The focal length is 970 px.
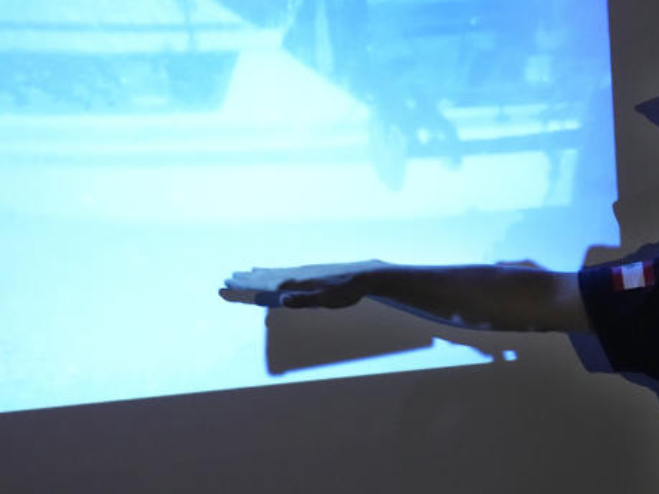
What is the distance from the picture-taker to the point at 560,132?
1632 mm

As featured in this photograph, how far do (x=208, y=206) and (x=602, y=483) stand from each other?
82cm

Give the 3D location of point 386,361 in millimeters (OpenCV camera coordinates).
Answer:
(95, 190, 1604)

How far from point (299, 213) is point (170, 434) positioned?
40cm

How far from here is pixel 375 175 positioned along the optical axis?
160 cm

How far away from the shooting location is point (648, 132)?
64.7 inches

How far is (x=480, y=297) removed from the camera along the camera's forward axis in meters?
1.42

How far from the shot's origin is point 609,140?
5.37ft

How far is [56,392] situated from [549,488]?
0.82 m

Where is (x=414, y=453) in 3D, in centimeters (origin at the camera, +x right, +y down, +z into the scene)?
(14, 34, 159)

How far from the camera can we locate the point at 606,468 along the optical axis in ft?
5.36

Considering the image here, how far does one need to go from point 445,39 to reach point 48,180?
0.66 m

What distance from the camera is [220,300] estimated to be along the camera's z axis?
1.57 meters

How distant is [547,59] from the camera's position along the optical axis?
1.63m

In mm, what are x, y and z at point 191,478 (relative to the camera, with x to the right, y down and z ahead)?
(-215, 367, 1551)

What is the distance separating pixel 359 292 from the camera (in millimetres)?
1422

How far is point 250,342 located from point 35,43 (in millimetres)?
551

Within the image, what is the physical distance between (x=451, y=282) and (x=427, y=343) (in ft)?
0.74
